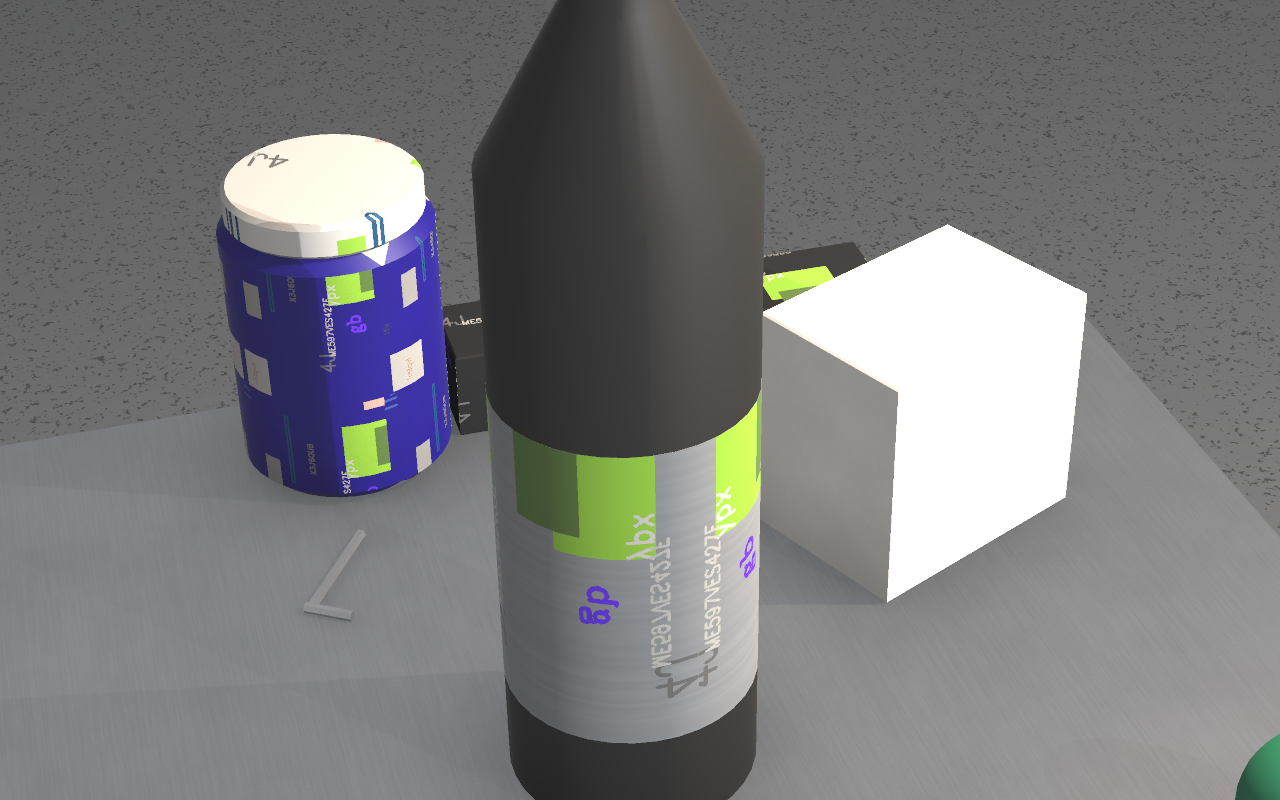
- What's the range from the camera to the hex key at <329, 581>?
- The camera is 882 mm from the hex key at <329, 581>.
- What's the range from the camera to the jar at <335, 313>?
- The camera is 879 mm from the jar at <335, 313>.
- What's the range from the camera to the box at <918, 407>?
- The camera is 828 mm from the box at <918, 407>.
- What's the range from the camera to the spot at pixel <863, 456>?
- The camera is 846 mm from the spot at pixel <863, 456>.
- What's the range from the camera to the spot at pixel <589, 673>?
- The camera is 733 mm from the spot at pixel <589, 673>.
- What's the range from the camera to the spot at pixel <332, 175>?
- The camera is 896 mm from the spot at pixel <332, 175>.
